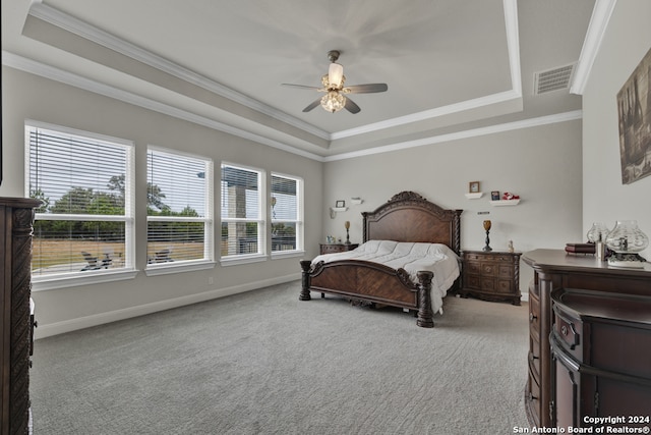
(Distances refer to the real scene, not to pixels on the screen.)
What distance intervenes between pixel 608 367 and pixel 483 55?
11.1 ft

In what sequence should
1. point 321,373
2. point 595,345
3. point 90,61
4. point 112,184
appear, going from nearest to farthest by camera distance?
point 595,345, point 321,373, point 90,61, point 112,184

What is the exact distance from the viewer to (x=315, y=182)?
7.04 meters

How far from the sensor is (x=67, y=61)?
3.05 metres

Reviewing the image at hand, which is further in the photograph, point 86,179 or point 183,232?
point 183,232

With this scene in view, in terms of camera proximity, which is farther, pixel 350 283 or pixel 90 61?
pixel 350 283

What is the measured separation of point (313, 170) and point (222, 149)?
245cm

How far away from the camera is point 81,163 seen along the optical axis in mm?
3494

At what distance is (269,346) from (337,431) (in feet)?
4.36

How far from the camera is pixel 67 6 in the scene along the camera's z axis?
2.69 meters

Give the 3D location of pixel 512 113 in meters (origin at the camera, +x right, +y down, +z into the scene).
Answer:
(2.76, -1.54, 4.45)

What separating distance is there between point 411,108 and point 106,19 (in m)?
4.04

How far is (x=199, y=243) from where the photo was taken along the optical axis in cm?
471

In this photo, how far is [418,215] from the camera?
5.76m

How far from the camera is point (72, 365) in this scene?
2570 millimetres

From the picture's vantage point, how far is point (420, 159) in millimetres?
5832

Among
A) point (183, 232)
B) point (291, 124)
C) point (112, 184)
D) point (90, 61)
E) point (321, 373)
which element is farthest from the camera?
point (291, 124)

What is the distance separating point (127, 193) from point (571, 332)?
14.8 ft

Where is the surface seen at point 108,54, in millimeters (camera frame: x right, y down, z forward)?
(-2269, -1700, 3139)

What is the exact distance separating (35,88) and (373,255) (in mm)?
4860

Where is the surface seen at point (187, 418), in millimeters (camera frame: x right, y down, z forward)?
(-870, 1264, 1896)

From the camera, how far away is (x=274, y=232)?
6062 millimetres

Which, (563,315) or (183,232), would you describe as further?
(183,232)
